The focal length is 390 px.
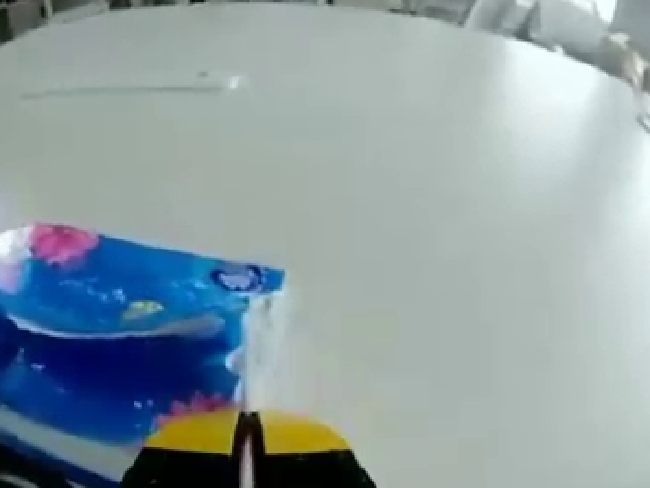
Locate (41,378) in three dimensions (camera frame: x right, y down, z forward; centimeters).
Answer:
(-10.7, 5.4, 11.5)

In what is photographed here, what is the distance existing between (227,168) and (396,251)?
12.5 centimetres

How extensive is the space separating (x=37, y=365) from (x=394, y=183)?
0.754 feet

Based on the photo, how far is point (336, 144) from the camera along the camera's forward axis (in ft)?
0.950

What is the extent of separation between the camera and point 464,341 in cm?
17.3

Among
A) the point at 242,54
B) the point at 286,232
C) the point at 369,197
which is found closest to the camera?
the point at 286,232

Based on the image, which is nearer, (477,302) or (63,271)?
(63,271)

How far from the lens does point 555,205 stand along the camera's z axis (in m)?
0.265

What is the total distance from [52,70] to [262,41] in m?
0.318

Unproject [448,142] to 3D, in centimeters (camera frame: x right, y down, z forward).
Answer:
(10.7, -8.4, 31.3)

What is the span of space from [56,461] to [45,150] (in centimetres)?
26.6

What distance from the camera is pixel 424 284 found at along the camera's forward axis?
0.644 ft

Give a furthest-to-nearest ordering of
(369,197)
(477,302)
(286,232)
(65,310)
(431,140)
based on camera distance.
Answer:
(431,140), (369,197), (286,232), (477,302), (65,310)

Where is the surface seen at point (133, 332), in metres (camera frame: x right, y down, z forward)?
(-0.069, 0.033, 0.128)

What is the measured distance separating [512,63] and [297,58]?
40.7 centimetres

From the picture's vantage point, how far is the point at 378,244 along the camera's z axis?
214 millimetres

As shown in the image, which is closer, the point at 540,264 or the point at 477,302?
the point at 477,302

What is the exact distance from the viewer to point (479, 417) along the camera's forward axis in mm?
145

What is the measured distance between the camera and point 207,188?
0.774ft

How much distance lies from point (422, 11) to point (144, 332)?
10.215 feet

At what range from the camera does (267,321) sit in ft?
0.529

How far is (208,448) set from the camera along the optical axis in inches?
3.22

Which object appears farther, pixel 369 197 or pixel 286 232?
pixel 369 197
